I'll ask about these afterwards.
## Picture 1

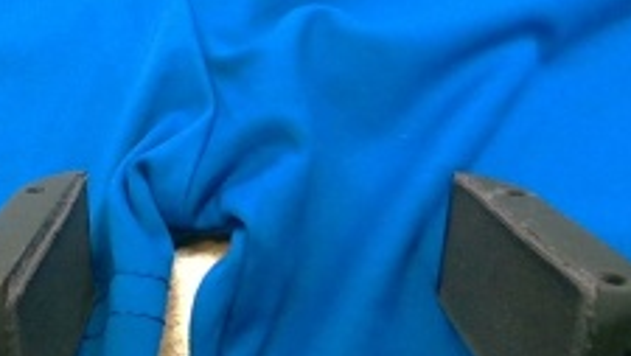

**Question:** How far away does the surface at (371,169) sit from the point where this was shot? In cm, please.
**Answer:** 10.7 cm.

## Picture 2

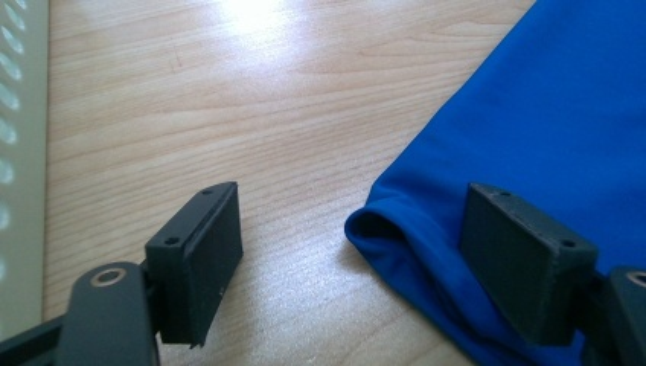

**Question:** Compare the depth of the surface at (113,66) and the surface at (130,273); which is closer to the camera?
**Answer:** The surface at (130,273).

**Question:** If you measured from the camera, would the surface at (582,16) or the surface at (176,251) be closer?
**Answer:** The surface at (176,251).

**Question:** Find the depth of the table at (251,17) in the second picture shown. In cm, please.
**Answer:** 16.6 cm.

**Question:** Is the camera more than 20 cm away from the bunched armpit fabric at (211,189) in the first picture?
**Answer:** No.

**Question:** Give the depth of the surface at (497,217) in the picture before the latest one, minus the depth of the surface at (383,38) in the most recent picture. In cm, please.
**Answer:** -7.3 cm.

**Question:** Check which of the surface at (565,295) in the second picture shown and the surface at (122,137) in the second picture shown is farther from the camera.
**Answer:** The surface at (122,137) in the second picture shown.

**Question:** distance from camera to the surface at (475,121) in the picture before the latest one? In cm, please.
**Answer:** 11.4 cm.

